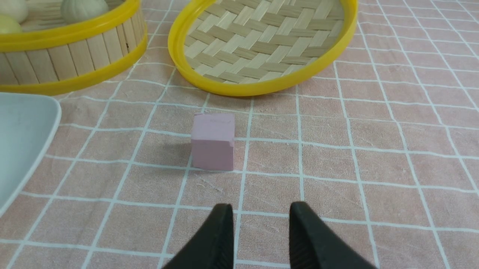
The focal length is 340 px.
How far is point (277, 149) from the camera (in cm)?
30.6
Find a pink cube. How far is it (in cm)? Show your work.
Location: (213, 125)
Endpoints: (211, 170), (213, 113)
Apparent span = sqrt((213 - 211)^2 + (170 - 113)^2) = 57 px
Real span ≈ 4.7 cm
Distance from the camera = focal length * real span / apparent span = 340 * 4.7 / 57 = 28.0 cm
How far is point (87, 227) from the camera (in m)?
0.243
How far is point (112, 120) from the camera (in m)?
0.329
